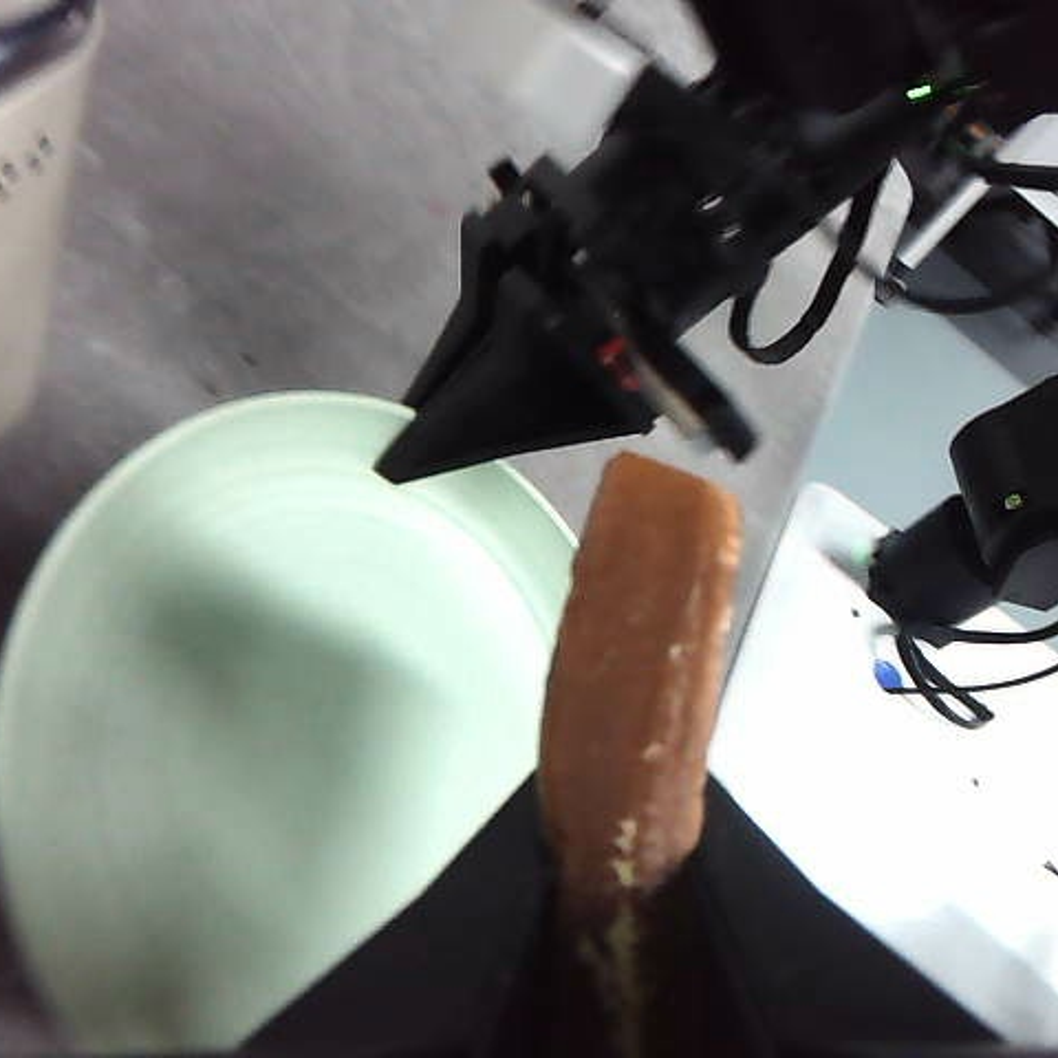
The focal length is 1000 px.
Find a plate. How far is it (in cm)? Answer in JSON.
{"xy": [228, 704], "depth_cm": 26.7}
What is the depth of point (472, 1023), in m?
0.070
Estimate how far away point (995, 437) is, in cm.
51.4
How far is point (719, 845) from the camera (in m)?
0.093
